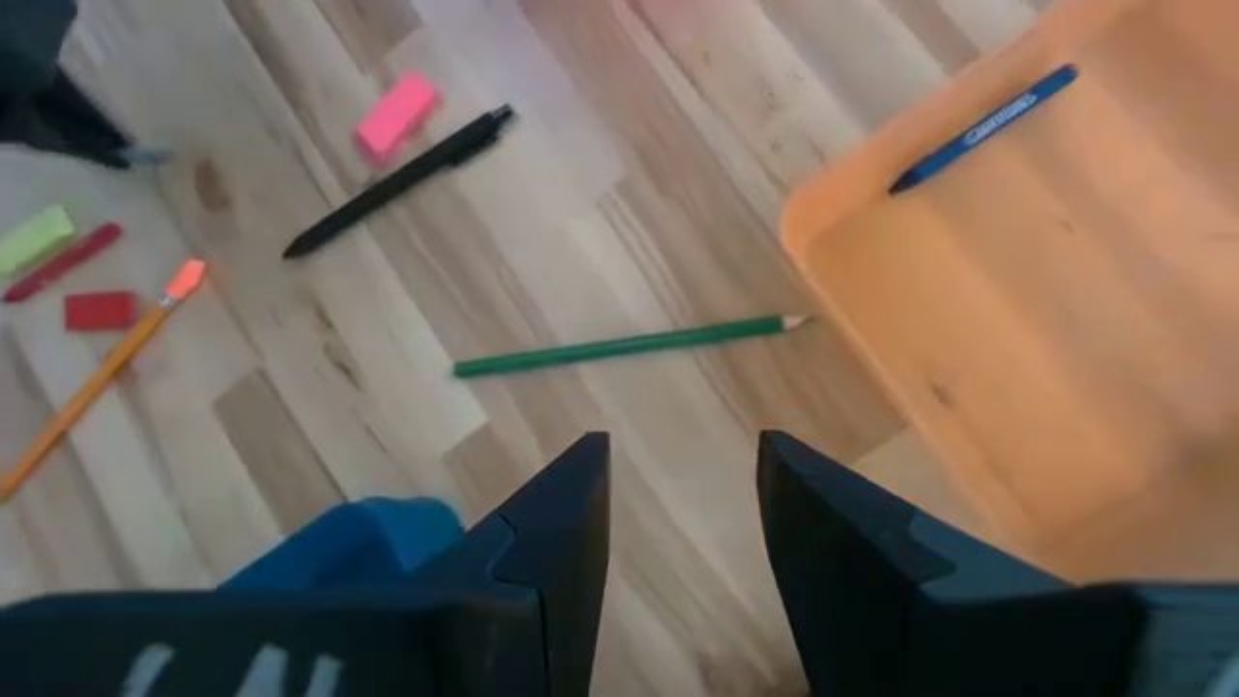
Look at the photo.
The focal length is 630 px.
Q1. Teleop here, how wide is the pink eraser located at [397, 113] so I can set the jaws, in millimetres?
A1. about 26 millimetres

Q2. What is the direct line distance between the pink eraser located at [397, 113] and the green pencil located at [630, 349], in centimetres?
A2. about 17.3 centimetres

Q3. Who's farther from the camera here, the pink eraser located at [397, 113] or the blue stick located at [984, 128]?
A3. the pink eraser

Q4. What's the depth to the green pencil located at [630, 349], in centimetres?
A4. about 30.1 centimetres

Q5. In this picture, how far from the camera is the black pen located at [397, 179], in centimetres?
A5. about 32.3 centimetres

